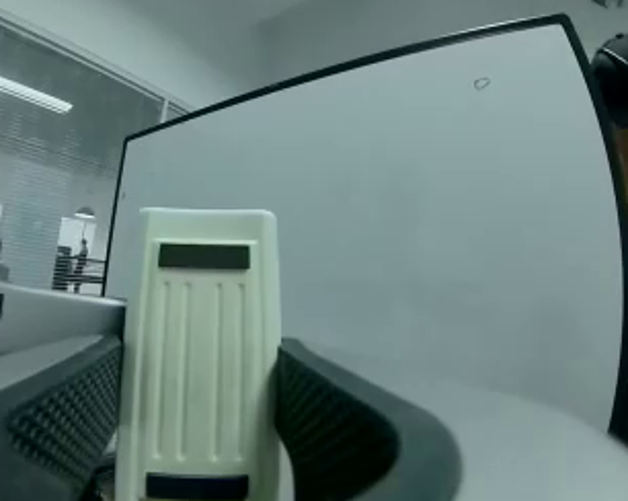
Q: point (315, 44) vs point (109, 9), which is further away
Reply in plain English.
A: Looking at point (315, 44) and point (109, 9), the one further back is point (315, 44).
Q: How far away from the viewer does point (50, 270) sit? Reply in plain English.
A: Point (50, 270) sits 1.220 metres from the camera.
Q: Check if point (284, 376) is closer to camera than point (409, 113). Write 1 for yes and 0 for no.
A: 1
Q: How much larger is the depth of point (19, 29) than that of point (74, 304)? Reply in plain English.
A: The depth of point (19, 29) exceeds that of point (74, 304) by 0.732 metres.
